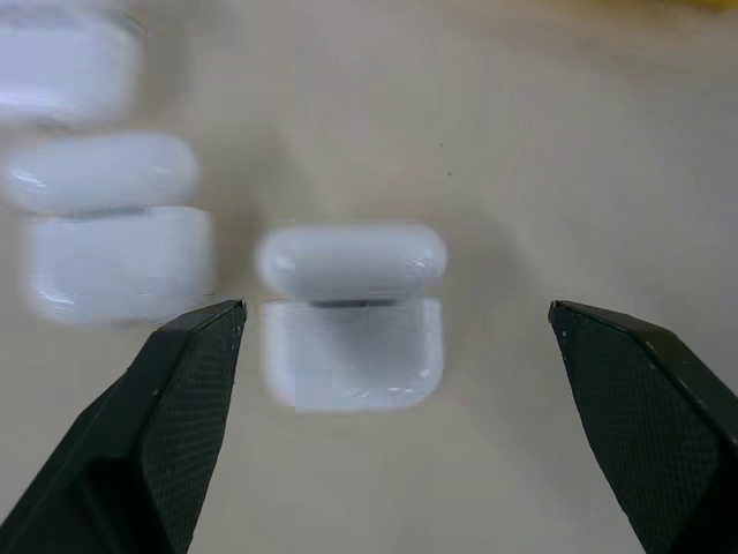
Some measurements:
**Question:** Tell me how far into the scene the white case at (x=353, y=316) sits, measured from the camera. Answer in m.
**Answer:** Roughly 0.112 m from the viewpoint.

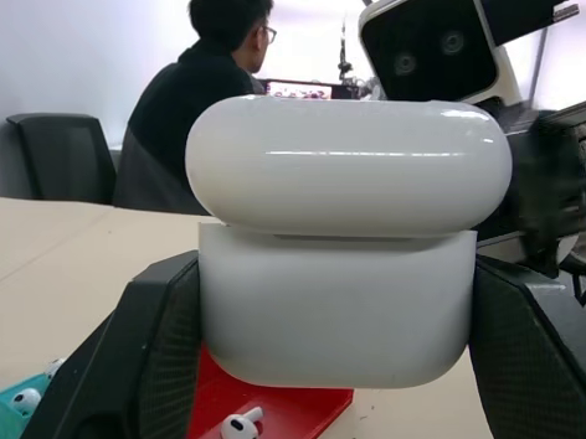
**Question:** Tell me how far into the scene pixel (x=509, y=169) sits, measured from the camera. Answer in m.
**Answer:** Roughly 0.083 m from the viewpoint.

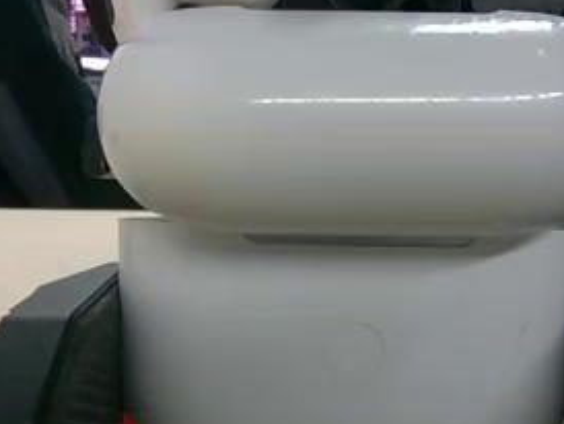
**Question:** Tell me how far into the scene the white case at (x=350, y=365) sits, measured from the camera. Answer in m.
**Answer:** Roughly 0.082 m from the viewpoint.

